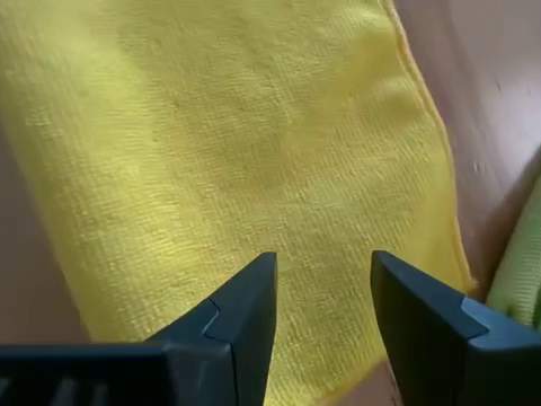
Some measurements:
far object pixel [519, 218] vs pixel [249, 227]	Pixel [519, 218].
measured distance pixel [519, 218] to pixel [99, 222]	18.9 cm.
depth to pixel [142, 121]	12.9 cm.
camera-to-pixel [301, 324] distance	13.5 cm.
distance camera to pixel [175, 151]	13.2 cm.
distance camera to pixel [79, 139]	11.6 cm.
